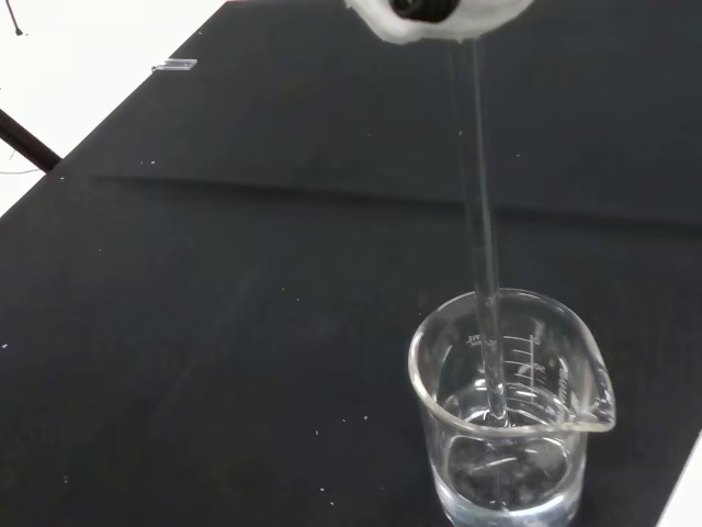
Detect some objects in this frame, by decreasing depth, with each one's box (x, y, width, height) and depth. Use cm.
1. clear plastic piece: [151, 58, 46, 13]; 69.7 cm
2. clear glass beaker: [409, 289, 206, 238]; 25.3 cm

